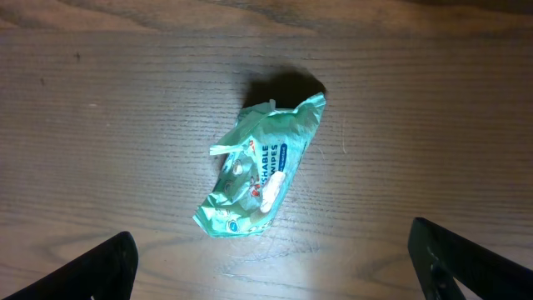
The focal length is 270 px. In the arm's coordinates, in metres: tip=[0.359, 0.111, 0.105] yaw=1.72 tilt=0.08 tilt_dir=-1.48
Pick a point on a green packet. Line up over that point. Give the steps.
Green packet: at (267, 141)
Where the gripper would land: (274, 159)
Offset right in the picture ~ -0.003 m
Offset up in the picture ~ 0.011 m
Picture right, in the arm's axes = (cos(yaw), sin(yaw)) = (cos(1.72), sin(1.72)) = (-0.149, 0.989)
Picture up, in the arm's axes = (-sin(yaw), cos(yaw)) = (-0.989, -0.149)
Move = offset right * picture right + offset up * picture up = -0.003 * (-0.149, 0.989) + 0.011 * (-0.989, -0.149) = (-0.010, -0.005) m
Goal = tip + move = (0.359, 0.111) + (-0.010, -0.005) = (0.349, 0.106) m
Length of the move = sqrt((-0.010)**2 + (-0.005)**2) = 0.011 m
Lined up already (within 0.02 m)? 0.011 < 0.02, so yes
